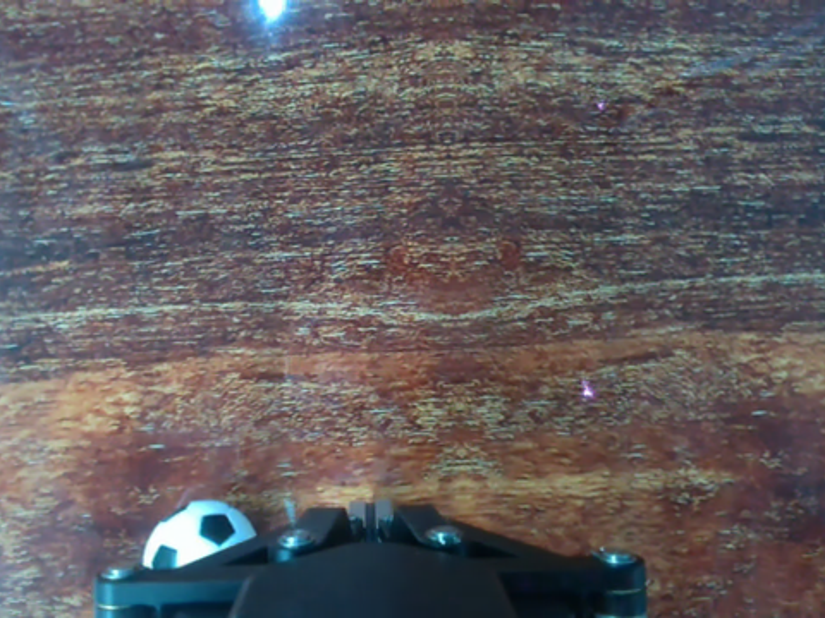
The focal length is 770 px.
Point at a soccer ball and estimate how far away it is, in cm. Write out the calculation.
Position in the image: (205, 529)
Endpoints: (145, 550), (239, 513)
Size in the image = √((239 − 145)² + (550 − 513)²) = 101 px
Physical size ≈ 2.9 cm
Distance = focal length × physical size / size in the image = 770 × 2.9 / 101 = 22.1 cm
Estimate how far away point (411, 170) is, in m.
0.265
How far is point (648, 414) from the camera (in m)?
0.272
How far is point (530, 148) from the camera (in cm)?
26.6
